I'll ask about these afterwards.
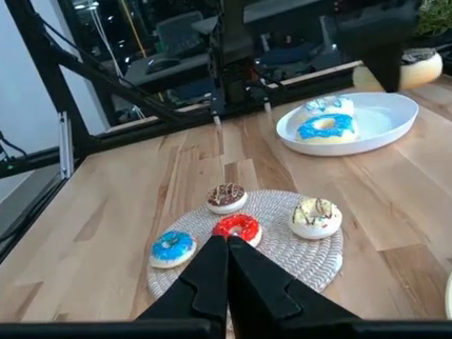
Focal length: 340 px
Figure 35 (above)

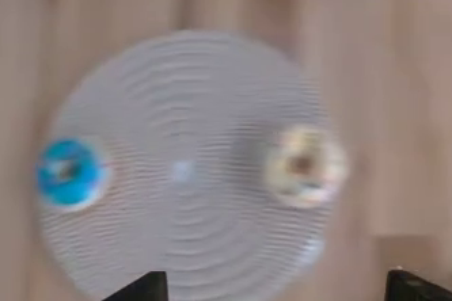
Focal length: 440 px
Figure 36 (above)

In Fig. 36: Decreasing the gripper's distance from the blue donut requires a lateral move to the left.
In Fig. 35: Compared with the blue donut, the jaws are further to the left in the image.
